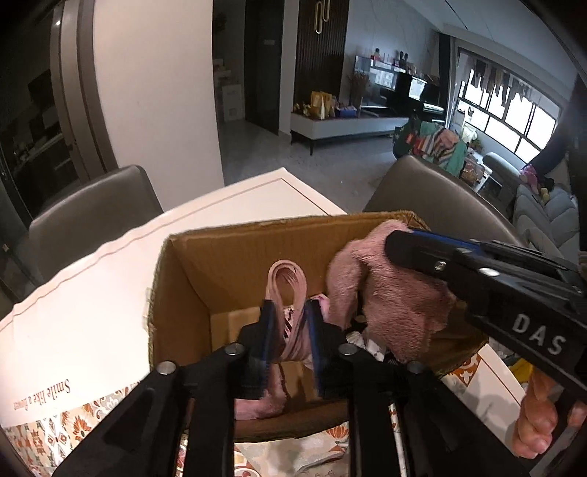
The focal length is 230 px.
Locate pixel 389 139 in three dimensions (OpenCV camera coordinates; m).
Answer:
(1.403, -1.560, 2.715)

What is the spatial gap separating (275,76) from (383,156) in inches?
61.27

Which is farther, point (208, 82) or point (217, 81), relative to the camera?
point (217, 81)

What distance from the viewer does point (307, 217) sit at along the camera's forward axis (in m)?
0.18

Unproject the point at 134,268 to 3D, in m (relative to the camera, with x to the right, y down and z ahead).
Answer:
(-0.265, 0.031, 0.313)

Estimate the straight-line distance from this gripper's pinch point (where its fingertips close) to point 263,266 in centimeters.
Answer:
8.2

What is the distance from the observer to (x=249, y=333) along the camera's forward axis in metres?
0.09

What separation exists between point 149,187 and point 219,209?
16.0cm

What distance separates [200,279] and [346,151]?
8.070 ft

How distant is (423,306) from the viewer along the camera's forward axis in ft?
0.40

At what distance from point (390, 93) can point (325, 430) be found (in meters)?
3.66

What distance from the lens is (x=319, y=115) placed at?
185.7cm

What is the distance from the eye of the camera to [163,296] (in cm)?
13.7

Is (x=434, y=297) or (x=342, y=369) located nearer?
(x=342, y=369)

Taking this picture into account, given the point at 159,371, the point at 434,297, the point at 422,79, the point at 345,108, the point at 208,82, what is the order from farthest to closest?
the point at 422,79, the point at 345,108, the point at 208,82, the point at 434,297, the point at 159,371

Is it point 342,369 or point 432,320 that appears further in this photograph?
point 432,320

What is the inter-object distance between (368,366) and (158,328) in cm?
12.0

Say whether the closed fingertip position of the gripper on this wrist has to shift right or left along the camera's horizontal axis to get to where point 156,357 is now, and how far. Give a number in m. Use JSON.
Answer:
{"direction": "left", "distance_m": 0.078}

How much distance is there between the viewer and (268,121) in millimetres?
2531

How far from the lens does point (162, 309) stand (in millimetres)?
130

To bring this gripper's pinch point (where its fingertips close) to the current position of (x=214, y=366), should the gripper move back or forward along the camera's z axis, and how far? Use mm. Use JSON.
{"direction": "back", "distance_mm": 61}

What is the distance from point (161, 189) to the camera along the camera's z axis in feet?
3.60

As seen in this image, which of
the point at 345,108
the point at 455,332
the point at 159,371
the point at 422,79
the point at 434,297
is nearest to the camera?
the point at 159,371

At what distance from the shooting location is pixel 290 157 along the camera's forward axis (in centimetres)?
208.9

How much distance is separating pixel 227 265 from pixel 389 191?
358 mm

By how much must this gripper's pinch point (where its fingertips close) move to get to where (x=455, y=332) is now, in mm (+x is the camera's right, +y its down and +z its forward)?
(141, 36, 15)

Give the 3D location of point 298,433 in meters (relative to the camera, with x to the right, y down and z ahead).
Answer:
(0.004, 0.090, 0.084)
